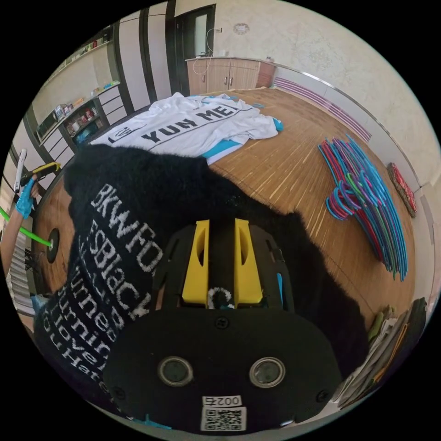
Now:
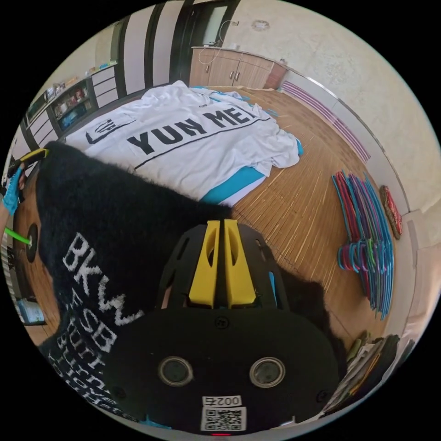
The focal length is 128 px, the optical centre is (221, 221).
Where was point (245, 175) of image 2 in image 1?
[224, 144]
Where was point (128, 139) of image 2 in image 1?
[142, 136]
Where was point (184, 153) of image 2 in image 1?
[180, 138]
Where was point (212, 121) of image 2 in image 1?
[202, 117]
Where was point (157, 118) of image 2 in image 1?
[161, 121]
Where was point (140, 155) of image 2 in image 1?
[151, 143]
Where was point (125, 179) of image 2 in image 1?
[141, 152]
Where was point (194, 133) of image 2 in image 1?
[188, 127]
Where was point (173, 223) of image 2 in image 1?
[169, 168]
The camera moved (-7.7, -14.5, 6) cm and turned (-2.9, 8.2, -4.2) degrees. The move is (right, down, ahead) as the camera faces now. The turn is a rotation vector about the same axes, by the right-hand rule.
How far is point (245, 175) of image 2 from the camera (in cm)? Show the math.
Same point in image 1: (224, 144)
Lens distortion: too large to triangulate
Estimated depth ≈ 27.3 cm
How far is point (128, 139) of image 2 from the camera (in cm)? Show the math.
Same point in image 1: (142, 136)
Lens distortion: too large to triangulate
Estimated depth ≈ 24.6 cm
